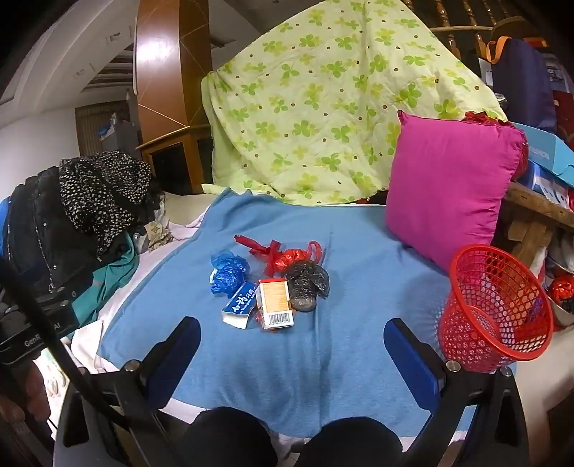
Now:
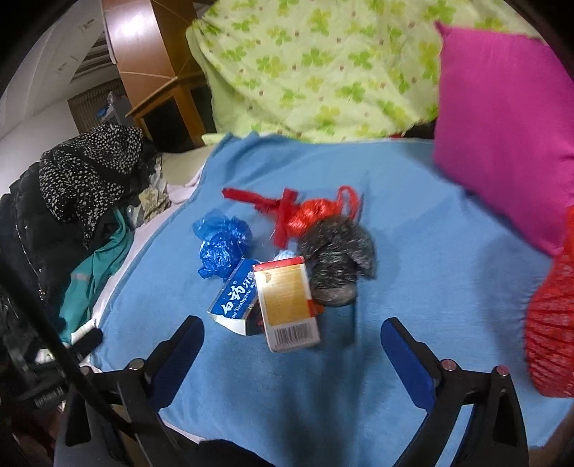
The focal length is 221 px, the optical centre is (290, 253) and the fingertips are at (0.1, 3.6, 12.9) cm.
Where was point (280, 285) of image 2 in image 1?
[273, 291]
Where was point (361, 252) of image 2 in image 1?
[320, 280]
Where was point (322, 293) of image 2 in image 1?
[295, 300]
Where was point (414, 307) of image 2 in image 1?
[353, 315]
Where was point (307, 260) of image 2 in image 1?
[287, 282]
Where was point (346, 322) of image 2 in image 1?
[309, 320]
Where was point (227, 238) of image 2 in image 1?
[235, 268]
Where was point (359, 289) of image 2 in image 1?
[317, 302]
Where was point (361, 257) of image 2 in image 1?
[320, 283]
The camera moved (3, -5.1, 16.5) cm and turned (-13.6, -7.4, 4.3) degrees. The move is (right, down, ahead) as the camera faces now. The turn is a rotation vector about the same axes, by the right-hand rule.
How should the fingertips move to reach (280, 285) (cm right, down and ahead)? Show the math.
In image 1: (273, 291)
Lens distortion: small
Corrected for the turn = (273, 291) rotated by (13.6, 7.4, -4.3) degrees = (303, 238)
Shift in y = 238 − 285 = -47 px
Pixels from centre = 238 − 253 = -15 px
Depth = (focal length × move down − pixels from centre × move ahead) / shift = (221 × (-5.1) − (-15) × 16.5) / (-47) = (-1127.1 − (-247.5)) / (-47) = -879.6 / (-47) = 18.7 cm
Right of the camera = (x − centre x) × depth / focal length = (280 − 290) × 18.7 / 221 = -0.8 cm
Down from the camera = (y − centre y) × depth / focal length = (285 − 253) × 18.7 / 221 = 2.7 cm
From the fingertips = (right, down, depth) − fingertips = (-0.8, 2.7, 18.7) − (0.1, 3.6, 12.9) = (-0.9, -0.9, 5.8) cm
Would the fingertips close on that exact spot? no
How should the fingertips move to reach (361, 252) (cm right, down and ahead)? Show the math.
In image 1: (320, 280)
Lens distortion: small
Corrected for the turn = (320, 280) rotated by (13.6, 7.4, -4.3) degrees = (350, 224)
Shift in y = 224 − 252 = -28 px
Pixels from centre = 224 − 253 = -29 px
Depth = (focal length × move down − pixels from centre × move ahead) / shift = (221 × (-5.1) − (-29) × 16.5) / (-28) = (-1127.1 − (-478.5)) / (-28) = -648.6 / (-28) = 23.2 cm
Right of the camera ≈ 7.8 cm
Down from the camera ≈ -0.1 cm
From the fingertips = (right, down, depth) − fingertips = (7.8, -0.1, 23.2) − (0.1, 3.6, 12.9) = (7.7, -3.7, 10.3) cm
Would the fingertips close on that exact spot? no
